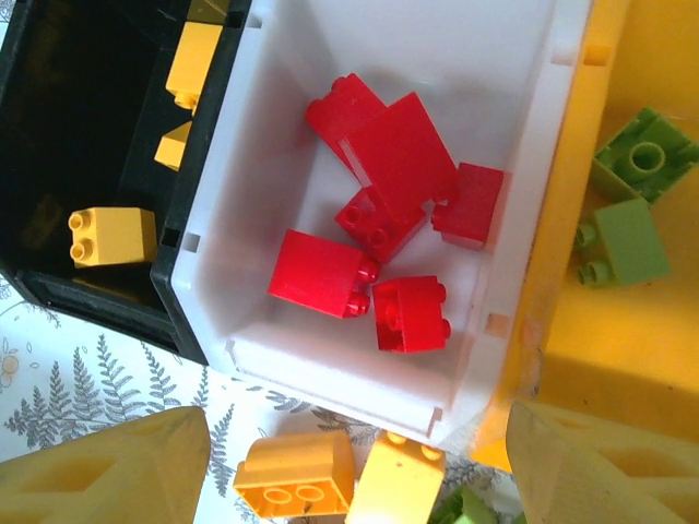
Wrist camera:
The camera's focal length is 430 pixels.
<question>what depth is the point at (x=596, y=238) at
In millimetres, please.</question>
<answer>It's about 169 mm away.</answer>
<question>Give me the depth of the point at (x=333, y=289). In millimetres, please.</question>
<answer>About 190 mm from the camera.</answer>
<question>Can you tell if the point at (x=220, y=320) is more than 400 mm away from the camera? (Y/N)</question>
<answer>N</answer>
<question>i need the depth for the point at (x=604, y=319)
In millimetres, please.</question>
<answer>191 mm, roughly.</answer>
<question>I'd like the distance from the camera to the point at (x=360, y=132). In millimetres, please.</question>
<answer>Maybe 165 mm.</answer>
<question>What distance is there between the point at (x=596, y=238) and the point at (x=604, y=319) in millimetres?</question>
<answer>Looks like 45 mm.</answer>
